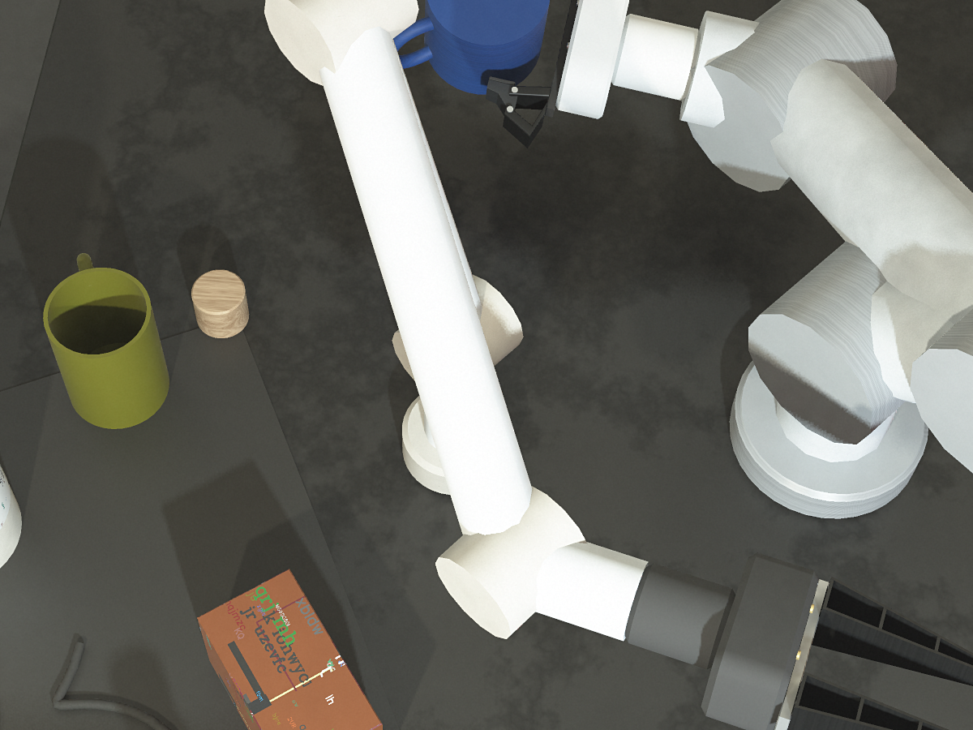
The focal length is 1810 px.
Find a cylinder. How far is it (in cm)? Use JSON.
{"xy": [220, 303], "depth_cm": 131.3}
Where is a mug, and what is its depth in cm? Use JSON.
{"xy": [103, 327], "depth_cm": 130.9}
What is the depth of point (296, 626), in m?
1.145
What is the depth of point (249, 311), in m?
1.354
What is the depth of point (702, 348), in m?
1.348
